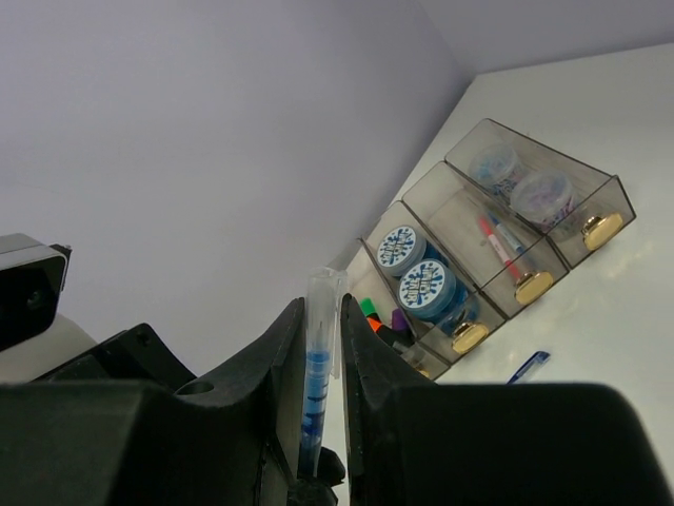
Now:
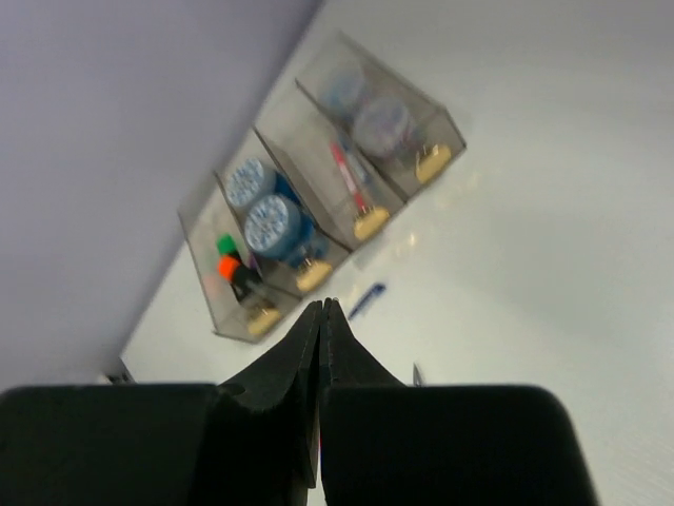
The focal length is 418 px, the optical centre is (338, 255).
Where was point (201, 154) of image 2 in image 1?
[344, 226]
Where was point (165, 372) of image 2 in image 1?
hidden
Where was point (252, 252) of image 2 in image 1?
[402, 313]
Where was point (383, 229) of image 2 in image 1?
[545, 296]
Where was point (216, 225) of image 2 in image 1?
[355, 290]
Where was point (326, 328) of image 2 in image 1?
on the gripper
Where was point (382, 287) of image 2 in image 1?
[547, 355]
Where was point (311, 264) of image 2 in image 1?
[467, 326]
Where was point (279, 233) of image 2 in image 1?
[437, 293]
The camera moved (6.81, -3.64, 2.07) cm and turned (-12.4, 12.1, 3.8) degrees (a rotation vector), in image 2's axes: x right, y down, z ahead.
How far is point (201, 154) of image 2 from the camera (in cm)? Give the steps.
Match in image 1: (344, 226)
Lens distortion: small
Corrected for the turn = (344, 226) rotated by (12.4, -12.1, -3.8) degrees = (248, 133)
Disparity in x = 248 - 201 = 47 px
Pixels from centre = 248 - 338 = -90 px
Depth = (focal length * move right - pixels from centre * move ahead) / disparity = (418 * 6.81 - (-90) * 2.07) / 47 = (2846.58 - (-186.3)) / 47 = 3032.88 / 47 = 64.5 cm
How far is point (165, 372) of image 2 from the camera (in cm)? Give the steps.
Match in image 1: hidden, so can't triangulate
Estimated depth ≈ 56.0 cm
